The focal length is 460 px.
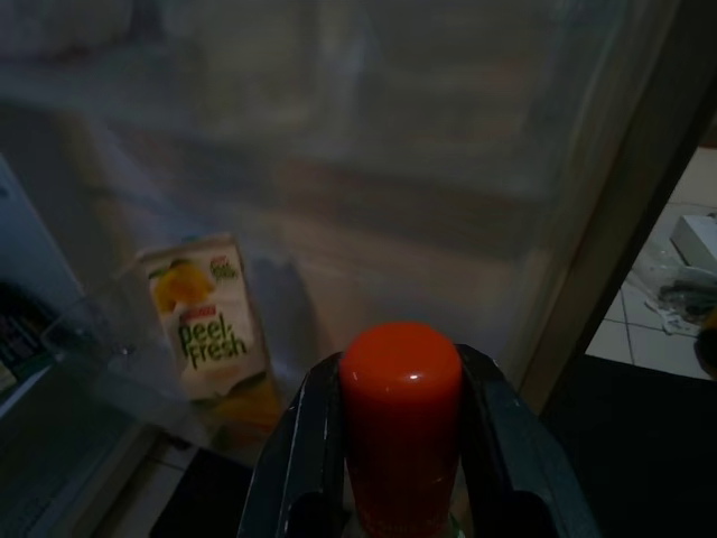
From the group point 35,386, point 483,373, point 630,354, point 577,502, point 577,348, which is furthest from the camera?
point 630,354

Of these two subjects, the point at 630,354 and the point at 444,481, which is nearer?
the point at 444,481

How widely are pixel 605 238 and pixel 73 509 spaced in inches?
30.24

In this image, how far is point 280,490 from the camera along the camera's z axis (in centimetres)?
6.8

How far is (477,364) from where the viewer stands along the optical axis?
0.296 ft

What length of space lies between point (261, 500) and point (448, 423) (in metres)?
0.038

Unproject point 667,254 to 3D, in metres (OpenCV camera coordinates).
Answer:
(0.741, -0.021, 1.089)

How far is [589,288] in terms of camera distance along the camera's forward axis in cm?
25.3

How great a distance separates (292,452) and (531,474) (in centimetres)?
3.7

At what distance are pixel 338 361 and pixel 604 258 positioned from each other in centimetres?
19.9

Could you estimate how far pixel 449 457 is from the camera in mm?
94

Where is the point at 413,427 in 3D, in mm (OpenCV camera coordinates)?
(10, 30, 84)

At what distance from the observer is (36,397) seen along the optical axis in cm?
54.7

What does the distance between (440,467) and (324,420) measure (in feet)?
0.104

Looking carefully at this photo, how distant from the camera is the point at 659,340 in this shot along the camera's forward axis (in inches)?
36.90

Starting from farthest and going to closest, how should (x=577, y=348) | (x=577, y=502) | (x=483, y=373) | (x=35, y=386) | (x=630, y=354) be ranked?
(x=630, y=354) > (x=35, y=386) > (x=577, y=348) > (x=483, y=373) > (x=577, y=502)

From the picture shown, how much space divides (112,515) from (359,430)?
0.832m

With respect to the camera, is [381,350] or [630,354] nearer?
[381,350]

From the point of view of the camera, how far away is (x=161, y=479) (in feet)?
2.491

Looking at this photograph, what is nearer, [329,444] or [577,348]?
[329,444]

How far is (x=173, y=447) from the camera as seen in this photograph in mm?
793

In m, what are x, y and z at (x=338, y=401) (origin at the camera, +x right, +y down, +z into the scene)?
(-0.004, 0.026, 0.085)

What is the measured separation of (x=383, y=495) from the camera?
0.316ft
